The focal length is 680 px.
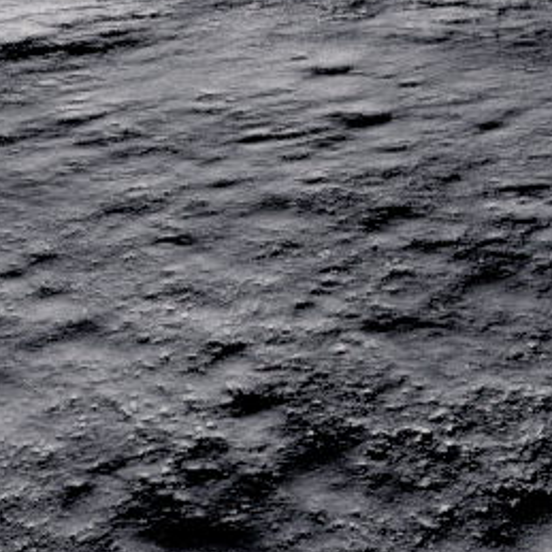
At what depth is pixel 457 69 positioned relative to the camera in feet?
53.1

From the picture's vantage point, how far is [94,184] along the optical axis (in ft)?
44.4

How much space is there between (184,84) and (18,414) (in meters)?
11.4

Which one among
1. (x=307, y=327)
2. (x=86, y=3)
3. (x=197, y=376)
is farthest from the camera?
(x=86, y=3)

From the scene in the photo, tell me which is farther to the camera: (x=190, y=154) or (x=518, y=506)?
(x=190, y=154)

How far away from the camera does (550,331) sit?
29.6 ft

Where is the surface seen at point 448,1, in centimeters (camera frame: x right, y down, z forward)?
(450, -706, 2019)

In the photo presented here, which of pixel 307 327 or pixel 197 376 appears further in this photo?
pixel 307 327

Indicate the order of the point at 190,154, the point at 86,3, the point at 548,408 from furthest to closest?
the point at 86,3 → the point at 190,154 → the point at 548,408

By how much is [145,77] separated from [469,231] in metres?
10.7

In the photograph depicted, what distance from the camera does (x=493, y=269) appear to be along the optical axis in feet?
33.3

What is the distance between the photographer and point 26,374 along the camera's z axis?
8.84 m

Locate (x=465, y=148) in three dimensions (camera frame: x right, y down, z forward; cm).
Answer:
(335, -215, 1316)

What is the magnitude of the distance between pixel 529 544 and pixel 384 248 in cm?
531

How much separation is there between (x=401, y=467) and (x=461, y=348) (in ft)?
7.11

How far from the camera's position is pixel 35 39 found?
22.8 m

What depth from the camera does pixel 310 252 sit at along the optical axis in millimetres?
10900

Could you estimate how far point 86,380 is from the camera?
867 cm

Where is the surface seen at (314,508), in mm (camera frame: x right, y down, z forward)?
(397, 2454, 6879)

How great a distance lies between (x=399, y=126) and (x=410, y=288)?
522 centimetres

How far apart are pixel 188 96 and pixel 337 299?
891 centimetres

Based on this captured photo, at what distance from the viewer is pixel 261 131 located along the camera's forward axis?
48.6 feet

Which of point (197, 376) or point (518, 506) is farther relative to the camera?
point (197, 376)
